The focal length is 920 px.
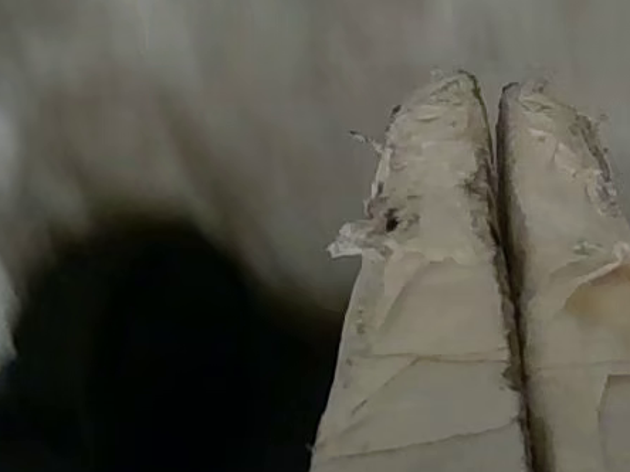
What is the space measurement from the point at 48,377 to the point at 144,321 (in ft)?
0.165

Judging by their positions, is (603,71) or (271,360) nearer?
(603,71)

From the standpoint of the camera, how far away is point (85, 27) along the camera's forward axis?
0.396m

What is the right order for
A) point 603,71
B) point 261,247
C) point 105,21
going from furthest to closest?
point 261,247
point 105,21
point 603,71

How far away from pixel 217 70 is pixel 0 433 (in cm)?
18.4

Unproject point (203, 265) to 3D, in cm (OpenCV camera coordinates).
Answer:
(-5.7, 1.5, 49.2)

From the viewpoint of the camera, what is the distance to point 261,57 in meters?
0.378

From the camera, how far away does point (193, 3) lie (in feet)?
1.192

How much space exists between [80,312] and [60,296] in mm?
16

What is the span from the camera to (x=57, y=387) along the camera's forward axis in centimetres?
42.6

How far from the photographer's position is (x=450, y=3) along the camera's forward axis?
323 mm

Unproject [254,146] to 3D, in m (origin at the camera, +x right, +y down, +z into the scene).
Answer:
(-0.027, -0.042, 0.428)

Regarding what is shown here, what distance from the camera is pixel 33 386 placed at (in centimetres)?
43.1

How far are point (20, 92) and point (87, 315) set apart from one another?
0.366 feet

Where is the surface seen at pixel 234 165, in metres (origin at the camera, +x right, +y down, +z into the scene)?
(-0.038, -0.035, 0.446)

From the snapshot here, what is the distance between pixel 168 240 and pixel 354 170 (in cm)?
11.9

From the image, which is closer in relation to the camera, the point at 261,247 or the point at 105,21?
the point at 105,21

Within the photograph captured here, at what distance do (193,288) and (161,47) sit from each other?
141 millimetres

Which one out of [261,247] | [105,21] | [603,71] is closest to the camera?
[603,71]

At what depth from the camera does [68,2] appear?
386 millimetres

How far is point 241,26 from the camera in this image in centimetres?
36.6

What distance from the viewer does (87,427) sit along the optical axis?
417 millimetres
